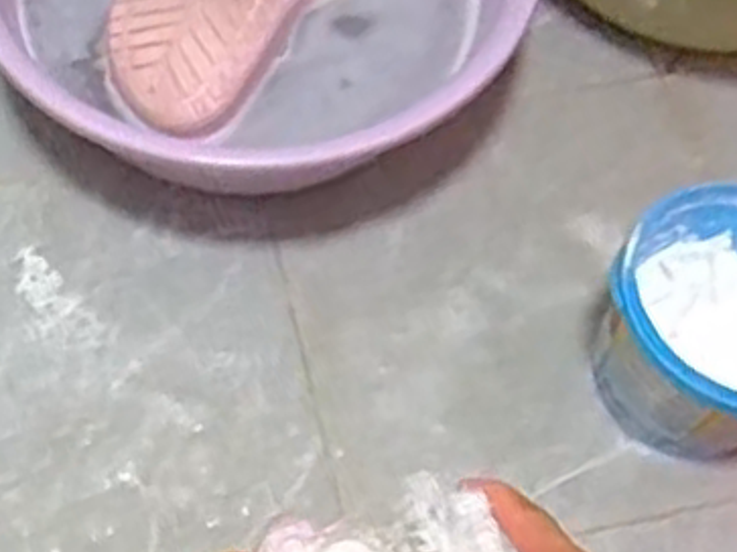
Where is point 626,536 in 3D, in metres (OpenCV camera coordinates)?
(0.145, 0.148, 0.703)

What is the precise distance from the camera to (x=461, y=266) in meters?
0.773

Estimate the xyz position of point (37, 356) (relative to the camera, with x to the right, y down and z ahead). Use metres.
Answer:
(-0.202, 0.049, 0.711)

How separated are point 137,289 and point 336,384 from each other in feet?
0.459

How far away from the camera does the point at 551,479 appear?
0.715 meters

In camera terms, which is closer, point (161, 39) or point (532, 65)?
point (161, 39)

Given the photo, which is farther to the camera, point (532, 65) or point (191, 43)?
point (532, 65)

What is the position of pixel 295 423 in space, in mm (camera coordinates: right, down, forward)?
(-44, 88, 713)

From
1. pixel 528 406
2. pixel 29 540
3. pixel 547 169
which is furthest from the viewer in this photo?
pixel 547 169

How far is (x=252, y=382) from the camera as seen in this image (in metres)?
0.722

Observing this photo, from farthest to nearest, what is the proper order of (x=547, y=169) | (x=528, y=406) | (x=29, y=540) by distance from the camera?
1. (x=547, y=169)
2. (x=528, y=406)
3. (x=29, y=540)

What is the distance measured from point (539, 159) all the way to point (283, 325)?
21.3cm

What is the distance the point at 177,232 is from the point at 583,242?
0.264m

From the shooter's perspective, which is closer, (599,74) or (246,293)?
(246,293)

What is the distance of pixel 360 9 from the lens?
2.518ft

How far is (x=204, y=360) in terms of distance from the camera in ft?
2.380

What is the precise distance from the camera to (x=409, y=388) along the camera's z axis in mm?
724

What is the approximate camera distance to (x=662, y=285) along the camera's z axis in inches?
28.86

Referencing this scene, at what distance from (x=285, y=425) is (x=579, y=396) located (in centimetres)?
18.0

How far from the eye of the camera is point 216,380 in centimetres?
72.0

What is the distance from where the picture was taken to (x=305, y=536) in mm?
462

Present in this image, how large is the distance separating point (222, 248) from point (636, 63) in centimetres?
33.2

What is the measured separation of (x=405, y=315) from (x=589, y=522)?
16.2cm
